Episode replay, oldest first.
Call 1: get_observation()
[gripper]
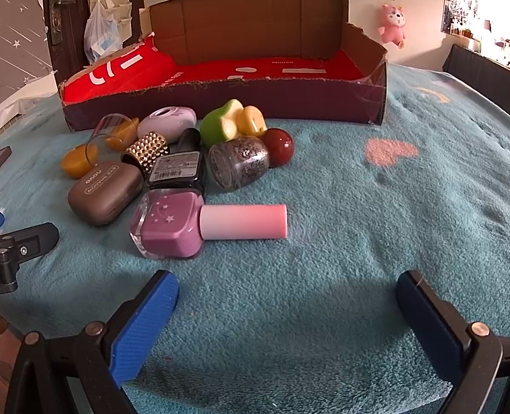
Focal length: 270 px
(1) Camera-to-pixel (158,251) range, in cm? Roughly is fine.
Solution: The camera is 12cm from pixel (158,251).
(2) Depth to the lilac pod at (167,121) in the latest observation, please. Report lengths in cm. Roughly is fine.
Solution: Roughly 20cm from the viewpoint.
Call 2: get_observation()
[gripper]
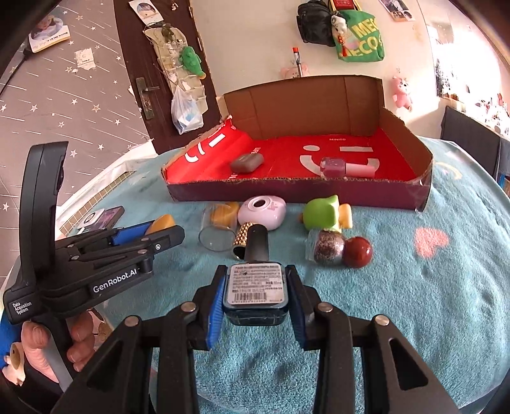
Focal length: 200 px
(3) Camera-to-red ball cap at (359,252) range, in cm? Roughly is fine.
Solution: 14cm, roughly.
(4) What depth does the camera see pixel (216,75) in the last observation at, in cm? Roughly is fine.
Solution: Roughly 122cm from the viewpoint.
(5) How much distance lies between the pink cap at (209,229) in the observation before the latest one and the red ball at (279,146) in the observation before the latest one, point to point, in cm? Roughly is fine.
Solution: Straight line: 7cm.
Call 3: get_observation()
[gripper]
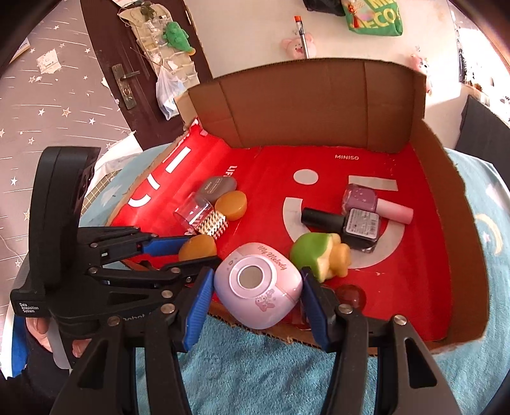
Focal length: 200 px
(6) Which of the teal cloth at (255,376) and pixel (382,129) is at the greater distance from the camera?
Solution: Pixel (382,129).
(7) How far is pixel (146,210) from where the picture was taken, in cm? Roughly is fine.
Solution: It's roughly 24cm from the lens.
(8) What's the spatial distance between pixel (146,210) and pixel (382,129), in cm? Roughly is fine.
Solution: About 35cm, straight-line.
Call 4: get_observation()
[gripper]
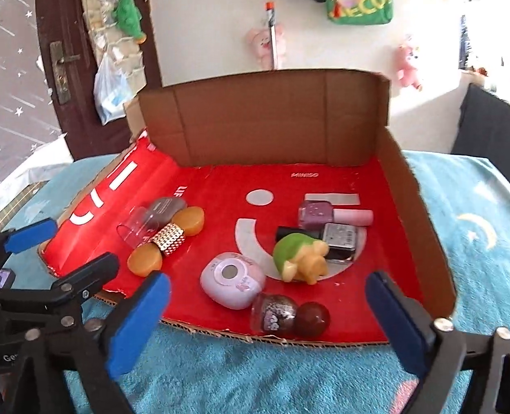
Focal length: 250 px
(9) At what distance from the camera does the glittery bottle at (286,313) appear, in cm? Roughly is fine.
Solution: Approximately 16cm.
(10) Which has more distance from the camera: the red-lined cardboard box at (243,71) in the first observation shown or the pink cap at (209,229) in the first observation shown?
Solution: The red-lined cardboard box is farther.
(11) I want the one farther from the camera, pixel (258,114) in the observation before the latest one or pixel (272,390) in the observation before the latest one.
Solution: Pixel (258,114) in the observation before the latest one is the more distant one.
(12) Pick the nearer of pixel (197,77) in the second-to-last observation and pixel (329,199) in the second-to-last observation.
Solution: That would be pixel (329,199) in the second-to-last observation.
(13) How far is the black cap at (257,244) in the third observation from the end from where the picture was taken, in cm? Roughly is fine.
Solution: Depth: 13cm.
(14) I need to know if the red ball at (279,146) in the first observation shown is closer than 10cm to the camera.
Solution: no
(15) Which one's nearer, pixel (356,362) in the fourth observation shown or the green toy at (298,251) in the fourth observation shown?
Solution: Closer: pixel (356,362) in the fourth observation shown
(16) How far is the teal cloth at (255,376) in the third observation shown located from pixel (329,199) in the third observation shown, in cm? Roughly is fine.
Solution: ~19cm
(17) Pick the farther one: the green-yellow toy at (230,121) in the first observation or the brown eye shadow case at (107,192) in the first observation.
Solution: That's the green-yellow toy.
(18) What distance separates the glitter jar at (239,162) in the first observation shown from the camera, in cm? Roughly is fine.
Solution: It's 15cm away.
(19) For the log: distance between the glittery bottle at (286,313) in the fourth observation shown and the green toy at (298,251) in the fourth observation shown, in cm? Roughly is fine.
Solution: Looks like 5cm.
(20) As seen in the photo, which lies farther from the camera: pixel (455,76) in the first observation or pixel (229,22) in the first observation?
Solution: My answer is pixel (455,76) in the first observation.
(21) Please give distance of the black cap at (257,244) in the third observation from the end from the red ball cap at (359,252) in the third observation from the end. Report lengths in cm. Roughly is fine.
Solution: Just about 8cm.
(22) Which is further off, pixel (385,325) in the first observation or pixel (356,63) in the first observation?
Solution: Pixel (356,63) in the first observation is the more distant one.
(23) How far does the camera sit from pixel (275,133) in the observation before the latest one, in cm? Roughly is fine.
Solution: Roughly 29cm from the viewpoint.
